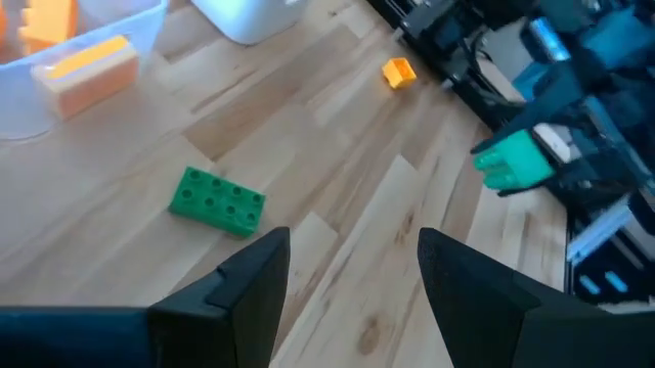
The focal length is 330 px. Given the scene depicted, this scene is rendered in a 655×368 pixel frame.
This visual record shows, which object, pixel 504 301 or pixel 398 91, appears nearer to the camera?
pixel 504 301

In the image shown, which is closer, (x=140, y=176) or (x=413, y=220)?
(x=140, y=176)

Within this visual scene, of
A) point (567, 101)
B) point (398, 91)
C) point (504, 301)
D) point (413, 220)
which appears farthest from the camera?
point (398, 91)

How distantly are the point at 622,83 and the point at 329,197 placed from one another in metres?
0.238

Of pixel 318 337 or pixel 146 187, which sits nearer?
pixel 146 187

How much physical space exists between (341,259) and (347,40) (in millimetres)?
293

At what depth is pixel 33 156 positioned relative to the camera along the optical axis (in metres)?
0.218

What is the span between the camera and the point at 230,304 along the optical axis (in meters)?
0.060

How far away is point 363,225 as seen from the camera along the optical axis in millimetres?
334

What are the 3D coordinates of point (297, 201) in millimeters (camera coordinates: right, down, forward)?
(-30, 14, 306)

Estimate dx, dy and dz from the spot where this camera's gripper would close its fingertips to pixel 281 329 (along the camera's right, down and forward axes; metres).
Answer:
(-0.047, 0.091, 0.146)

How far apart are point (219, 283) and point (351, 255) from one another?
9.96 inches

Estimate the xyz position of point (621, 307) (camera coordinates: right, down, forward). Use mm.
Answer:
(558, 230, 627)

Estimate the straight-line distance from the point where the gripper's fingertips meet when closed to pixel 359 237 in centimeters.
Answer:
21.9

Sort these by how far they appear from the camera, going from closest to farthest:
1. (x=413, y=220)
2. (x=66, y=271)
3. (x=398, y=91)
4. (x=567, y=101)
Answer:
(x=66, y=271) < (x=567, y=101) < (x=413, y=220) < (x=398, y=91)

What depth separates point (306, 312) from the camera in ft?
0.887

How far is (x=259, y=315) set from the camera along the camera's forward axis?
0.242ft

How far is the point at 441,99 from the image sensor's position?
498mm

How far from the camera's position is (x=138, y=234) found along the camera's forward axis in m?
0.232

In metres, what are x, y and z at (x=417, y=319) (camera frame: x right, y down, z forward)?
(0.085, 0.129, 0.321)

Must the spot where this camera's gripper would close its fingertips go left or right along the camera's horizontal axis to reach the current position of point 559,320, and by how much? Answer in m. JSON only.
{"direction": "right", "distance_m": 0.026}

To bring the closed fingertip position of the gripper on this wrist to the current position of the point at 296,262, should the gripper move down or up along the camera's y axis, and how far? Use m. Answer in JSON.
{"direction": "down", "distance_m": 0.045}

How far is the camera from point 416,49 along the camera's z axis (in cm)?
50.5

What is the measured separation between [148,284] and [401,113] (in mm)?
345

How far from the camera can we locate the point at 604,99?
0.750 feet

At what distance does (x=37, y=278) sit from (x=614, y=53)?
0.398 meters

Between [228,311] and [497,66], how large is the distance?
60.0cm
